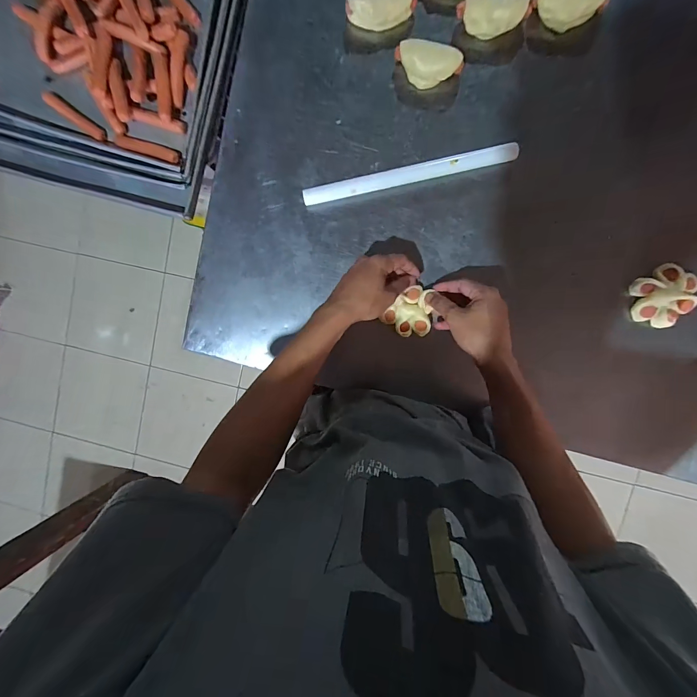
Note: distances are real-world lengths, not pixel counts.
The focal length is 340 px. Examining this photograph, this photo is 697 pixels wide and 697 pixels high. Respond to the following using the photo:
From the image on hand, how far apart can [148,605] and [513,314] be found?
553 millimetres

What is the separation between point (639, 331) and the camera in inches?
18.77

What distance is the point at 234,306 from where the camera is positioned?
1.749 ft

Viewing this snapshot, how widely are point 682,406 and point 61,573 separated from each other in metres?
0.70

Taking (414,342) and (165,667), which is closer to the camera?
(165,667)

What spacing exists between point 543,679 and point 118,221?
6.064 feet

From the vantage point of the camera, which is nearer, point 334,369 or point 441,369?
point 441,369

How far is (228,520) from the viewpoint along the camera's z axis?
281 millimetres

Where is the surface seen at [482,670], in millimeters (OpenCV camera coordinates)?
(67, 161, 171)

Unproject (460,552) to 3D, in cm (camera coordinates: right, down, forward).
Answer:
(7.9, 14.4, 24.1)

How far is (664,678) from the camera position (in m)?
0.20

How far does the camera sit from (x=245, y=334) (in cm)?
53.6

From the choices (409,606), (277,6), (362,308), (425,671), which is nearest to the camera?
(425,671)

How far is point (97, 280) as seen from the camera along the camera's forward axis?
1.56 m

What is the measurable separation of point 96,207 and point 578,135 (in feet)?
5.49

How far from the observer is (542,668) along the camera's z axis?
0.579 feet

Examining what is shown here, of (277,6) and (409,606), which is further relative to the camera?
(277,6)

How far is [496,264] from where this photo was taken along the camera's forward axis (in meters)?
0.49

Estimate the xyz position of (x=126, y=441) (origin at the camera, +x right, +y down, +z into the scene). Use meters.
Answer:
(-0.970, 0.408, 1.494)

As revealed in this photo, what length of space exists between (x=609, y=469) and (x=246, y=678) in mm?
1586

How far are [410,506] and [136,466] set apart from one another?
5.449 ft

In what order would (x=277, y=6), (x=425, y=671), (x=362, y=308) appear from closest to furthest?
1. (x=425, y=671)
2. (x=362, y=308)
3. (x=277, y=6)

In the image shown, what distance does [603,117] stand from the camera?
1.503ft
